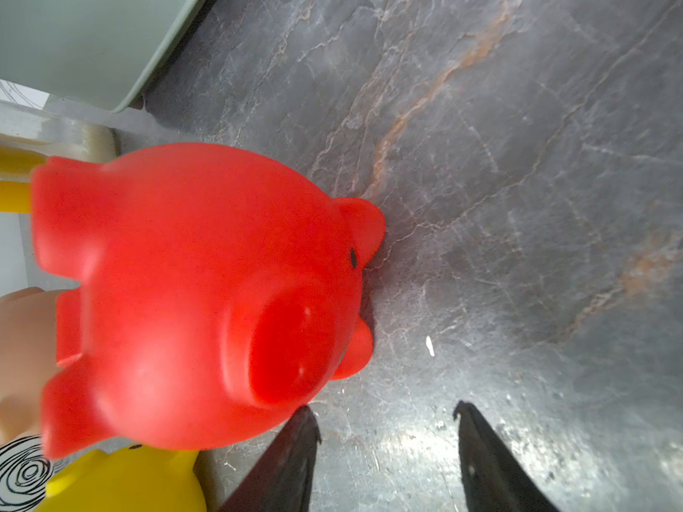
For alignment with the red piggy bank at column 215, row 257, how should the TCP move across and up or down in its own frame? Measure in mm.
45 left, 53 up
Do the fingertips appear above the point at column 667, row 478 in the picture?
yes
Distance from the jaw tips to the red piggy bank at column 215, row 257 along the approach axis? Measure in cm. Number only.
0.5
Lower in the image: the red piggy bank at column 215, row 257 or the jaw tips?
the jaw tips
